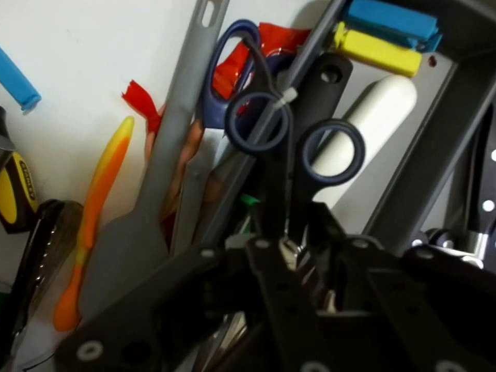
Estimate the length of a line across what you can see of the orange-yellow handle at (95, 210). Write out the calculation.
Physical size ≈ 15.9 cm
Edges: (62, 331), (120, 124)
Size in the image = √((120 − 62)² + (331 − 124)²) = 215 px
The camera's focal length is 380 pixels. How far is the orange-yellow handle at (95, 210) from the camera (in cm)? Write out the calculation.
Depth = focal length × physical size / size in the image = 380 × 15.9 / 215 = 28.1 cm
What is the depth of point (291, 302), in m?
0.091
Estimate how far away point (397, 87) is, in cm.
23.8
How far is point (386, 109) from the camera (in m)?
0.240
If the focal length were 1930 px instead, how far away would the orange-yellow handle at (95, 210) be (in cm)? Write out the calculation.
Depth = focal length × physical size / size in the image = 1930 × 15.9 / 215 = 142.7 cm
